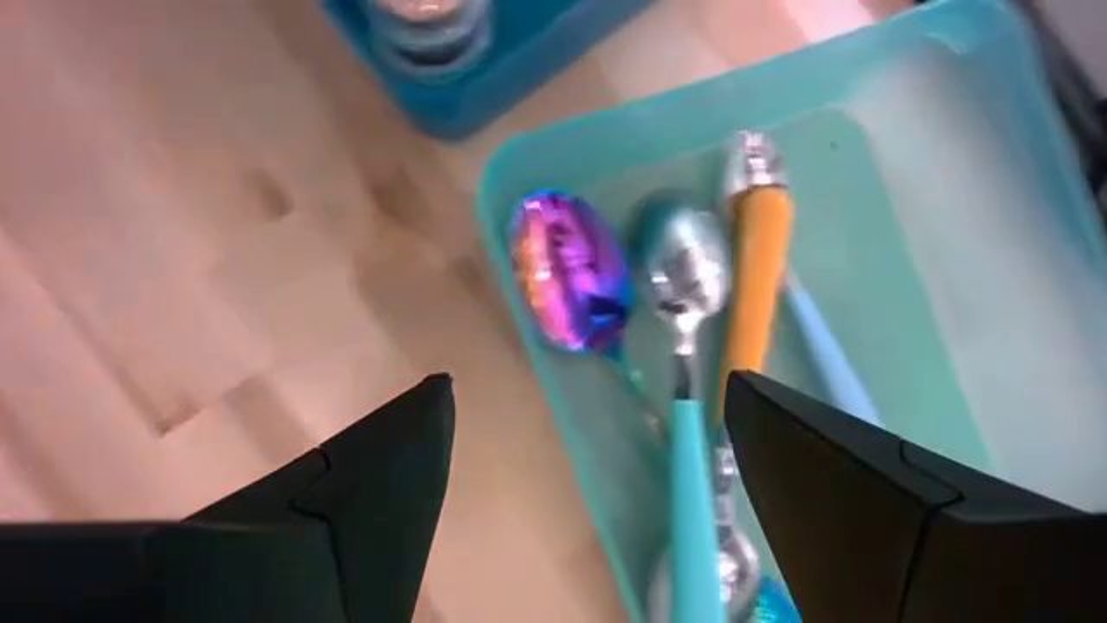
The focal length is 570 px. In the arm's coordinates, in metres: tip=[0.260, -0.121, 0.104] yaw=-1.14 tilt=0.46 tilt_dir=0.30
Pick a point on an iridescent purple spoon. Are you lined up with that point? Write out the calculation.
Iridescent purple spoon: pixel (566, 274)
Where the gripper would land: (558, 384)
Gap right in the picture: about 0.000 m
Gap up in the picture: about 0.038 m
Picture right, in the arm's axes = (cos(yaw), sin(yaw)) = (cos(-1.14), sin(-1.14)) = (0.418, -0.909)
Picture up, in the arm's axes = (-sin(yaw), cos(yaw)) = (0.909, 0.418)
Move = gap right * picture right + gap up * picture up = 0.000 * (0.418, -0.909) + 0.038 * (0.909, 0.418) = (0.035, 0.016) m
New position = tip + move = (0.260, -0.121) + (0.035, 0.016) = (0.295, -0.105) m
Length of the move = sqrt(0.035^2 + 0.016^2) = 0.038 m
Lined up (within 0.02 m)? 0.038 >= 0.02, so no
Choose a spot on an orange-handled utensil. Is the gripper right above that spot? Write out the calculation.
Orange-handled utensil: pixel (756, 262)
Where the gripper would land: (558, 384)
Gap right in the picture: about 0.077 m
Gap up in the picture: about 0.047 m
Picture right, in the arm's axes = (cos(yaw), sin(yaw)) = (cos(-1.14), sin(-1.14)) = (0.418, -0.909)
Picture up, in the arm's axes = (-sin(yaw), cos(yaw)) = (0.909, 0.418)
Move = gap right * picture right + gap up * picture up = 0.077 * (0.418, -0.909) + 0.047 * (0.909, 0.418) = (0.075, -0.050) m
New position = tip + move = (0.260, -0.121) + (0.075, -0.050) = (0.335, -0.171) m
Length of the move = sqrt(0.075^2 + (-0.050)^2) = 0.090 m
Lined up (within 0.02 m)? 0.090 >= 0.02, so no
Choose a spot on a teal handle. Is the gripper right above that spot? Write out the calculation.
Teal handle: pixel (692, 502)
Where the gripper would land: (558, 384)
Gap right in the picture: about 0.045 m
Gap up in the picture: about -0.041 m
Picture right, in the arm's axes = (cos(yaw), sin(yaw)) = (cos(-1.14), sin(-1.14)) = (0.418, -0.909)
Picture up, in the arm's axes = (-sin(yaw), cos(yaw)) = (0.909, 0.418)
Move = gap right * picture right + gap up * picture up = 0.045 * (0.418, -0.909) + (-0.041) * (0.909, 0.418) = (-0.018, -0.058) m
New position = tip + move = (0.260, -0.121) + (-0.018, -0.058) = (0.242, -0.179) m
Length of the move = sqrt((-0.018)^2 + (-0.058)^2) = 0.061 m
Lined up (within 0.02 m)? 0.061 >= 0.02, so no
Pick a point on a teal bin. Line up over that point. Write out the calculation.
Teal bin: pixel (934, 208)
Where the gripper would land: (558, 384)
Gap right in the picture: about 0.164 m
Gap up in the picture: about 0.075 m
Picture right, in the arm's axes = (cos(yaw), sin(yaw)) = (cos(-1.14), sin(-1.14)) = (0.418, -0.909)
Picture up, in the arm's axes = (-sin(yaw), cos(yaw)) = (0.909, 0.418)
Move = gap right * picture right + gap up * picture up = 0.164 * (0.418, -0.909) + 0.075 * (0.909, 0.418) = (0.137, -0.118) m
New position = tip + move = (0.260, -0.121) + (0.137, -0.118) = (0.397, -0.239) m
Length of the move = sqrt(0.137^2 + (-0.118)^2) = 0.181 m
Lined up before the move (within 0.02 m)? 0.181 >= 0.02, so no
